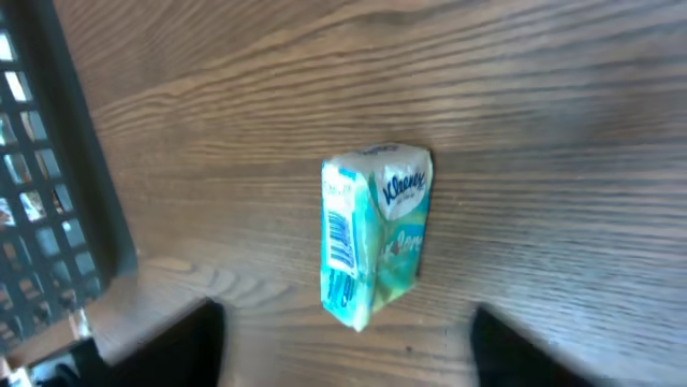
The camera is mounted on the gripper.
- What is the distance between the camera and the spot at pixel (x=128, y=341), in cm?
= 54
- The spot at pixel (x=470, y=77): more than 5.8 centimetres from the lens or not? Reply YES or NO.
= YES.
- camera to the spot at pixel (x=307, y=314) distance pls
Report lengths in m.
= 0.25
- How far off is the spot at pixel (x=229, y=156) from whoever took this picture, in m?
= 0.25
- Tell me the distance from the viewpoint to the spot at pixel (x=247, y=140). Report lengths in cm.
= 24
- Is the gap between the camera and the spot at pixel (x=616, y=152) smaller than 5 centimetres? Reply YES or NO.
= NO.
